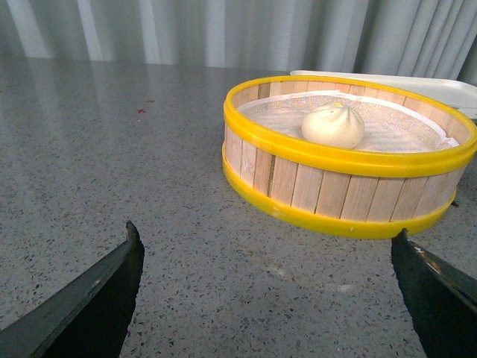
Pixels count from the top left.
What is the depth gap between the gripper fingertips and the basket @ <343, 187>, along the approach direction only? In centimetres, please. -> I'd say 9.3 cm.
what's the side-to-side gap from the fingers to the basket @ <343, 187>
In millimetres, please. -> About 61 mm right.
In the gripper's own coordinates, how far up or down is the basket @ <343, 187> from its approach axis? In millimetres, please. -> Move 32 mm down.
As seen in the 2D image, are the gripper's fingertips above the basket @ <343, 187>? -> No.
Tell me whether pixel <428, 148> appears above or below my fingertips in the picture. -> In the picture, pixel <428, 148> is above the fingertips.
